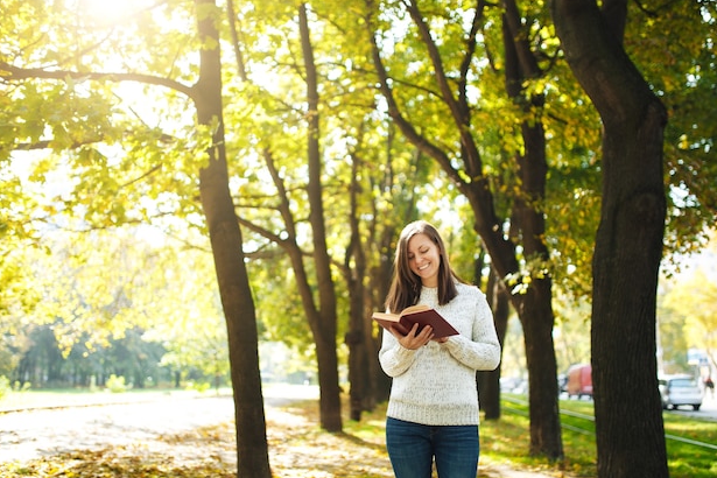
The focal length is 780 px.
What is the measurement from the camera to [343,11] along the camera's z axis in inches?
548

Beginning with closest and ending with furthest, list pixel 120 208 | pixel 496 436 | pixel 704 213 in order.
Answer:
1. pixel 120 208
2. pixel 704 213
3. pixel 496 436

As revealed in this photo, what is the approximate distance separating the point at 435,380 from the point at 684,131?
43.3 ft

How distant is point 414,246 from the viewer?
13.6ft

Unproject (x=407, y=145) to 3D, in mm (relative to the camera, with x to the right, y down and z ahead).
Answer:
(1479, -2835, 23677)

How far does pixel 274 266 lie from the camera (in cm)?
3034

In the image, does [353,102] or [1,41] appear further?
[353,102]

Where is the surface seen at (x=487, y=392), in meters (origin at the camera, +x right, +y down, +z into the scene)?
(3.65, 4.33, 22.13)

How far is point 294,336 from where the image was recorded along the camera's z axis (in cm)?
3565

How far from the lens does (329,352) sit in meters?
18.3

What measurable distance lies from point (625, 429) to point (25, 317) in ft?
53.5

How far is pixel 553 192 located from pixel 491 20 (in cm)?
414

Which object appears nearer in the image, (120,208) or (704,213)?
(120,208)

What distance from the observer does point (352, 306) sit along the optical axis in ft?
74.0

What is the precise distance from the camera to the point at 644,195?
23.3ft

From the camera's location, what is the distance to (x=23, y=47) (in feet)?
30.0

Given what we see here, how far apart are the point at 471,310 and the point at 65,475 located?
730 centimetres

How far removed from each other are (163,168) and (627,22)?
7.35 meters

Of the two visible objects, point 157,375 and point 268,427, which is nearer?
point 268,427

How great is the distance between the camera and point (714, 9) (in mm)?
10529

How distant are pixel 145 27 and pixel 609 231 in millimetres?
6478

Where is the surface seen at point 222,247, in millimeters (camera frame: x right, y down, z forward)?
(-1522, 98, 8739)

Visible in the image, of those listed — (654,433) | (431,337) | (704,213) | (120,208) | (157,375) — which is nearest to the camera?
(431,337)
